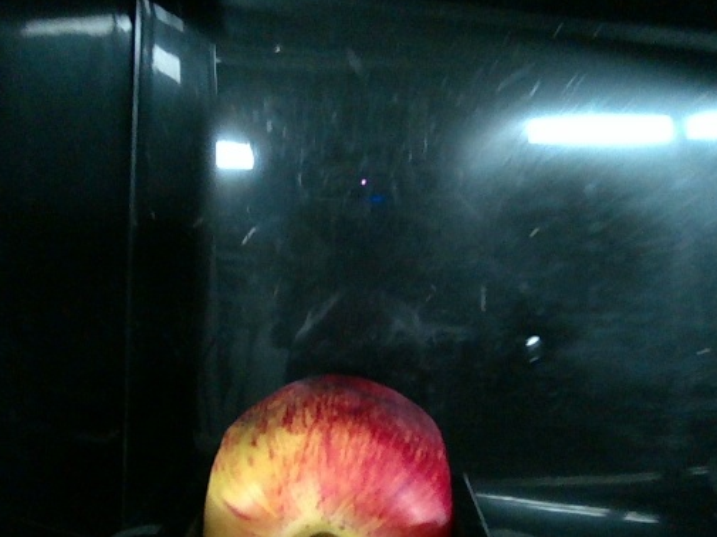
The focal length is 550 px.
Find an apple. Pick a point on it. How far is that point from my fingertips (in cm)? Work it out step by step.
Where the fingertips would meet: at (333, 515), depth ≈ 16.4 cm
Apple: at (327, 522), depth ≈ 12.5 cm
Ahead = object depth - fingertip depth = 12.5 - 16.4 = -3.9 cm
Right of the fingertips ≈ 0.1 cm
Down from the fingertips ≈ -1.3 cm
Distance = sqrt(ahead^2 + right^2 + down^2) = sqrt((-3.9)^2 + 0.1^2 + (-1.3)^2) = 4.1 cm
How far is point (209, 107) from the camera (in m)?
0.187
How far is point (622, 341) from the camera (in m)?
0.195
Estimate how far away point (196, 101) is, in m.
0.186
